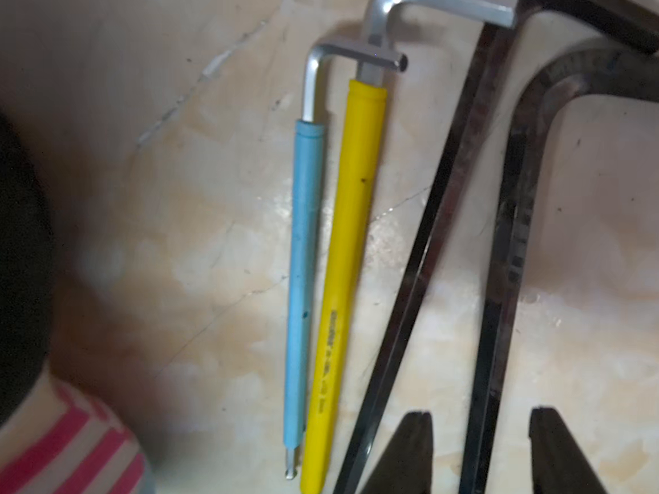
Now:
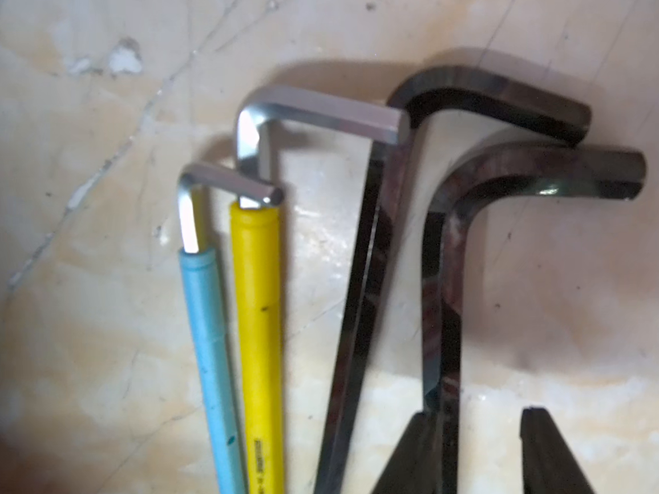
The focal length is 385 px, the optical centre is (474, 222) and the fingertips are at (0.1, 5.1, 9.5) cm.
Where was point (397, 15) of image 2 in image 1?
out of view
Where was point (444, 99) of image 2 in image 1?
out of view
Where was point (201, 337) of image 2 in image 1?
[300, 203]
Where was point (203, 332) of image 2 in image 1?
[303, 199]
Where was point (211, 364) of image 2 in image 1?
[304, 232]
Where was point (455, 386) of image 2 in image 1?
[518, 278]
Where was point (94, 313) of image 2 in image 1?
[204, 179]
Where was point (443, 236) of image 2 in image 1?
[531, 123]
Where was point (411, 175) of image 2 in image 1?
[502, 76]
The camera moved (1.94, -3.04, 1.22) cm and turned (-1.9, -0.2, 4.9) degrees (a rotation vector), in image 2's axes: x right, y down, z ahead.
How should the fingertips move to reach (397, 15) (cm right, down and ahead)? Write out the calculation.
Same point in image 1: out of view, so can't triangulate
Estimated depth ≈ 7.8 cm
Right of the camera ≈ -1.6 cm
Down from the camera ≈ -3.9 cm
Offset = (right, down, depth) - fingertips = (-1.6, -3.9, 7.8) - (0.1, 5.1, 9.5) = (-1.7, -9.0, -1.7) cm
Would closing now pinch that exact spot? no
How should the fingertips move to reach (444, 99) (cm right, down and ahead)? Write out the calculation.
Same point in image 1: out of view, so can't triangulate
Estimated depth ≈ 7.8 cm
Right of the camera ≈ -0.6 cm
Down from the camera ≈ -2.3 cm
Offset = (right, down, depth) - fingertips = (-0.6, -2.3, 7.8) - (0.1, 5.1, 9.5) = (-0.7, -7.4, -1.7) cm
Would closing now pinch that exact spot? no
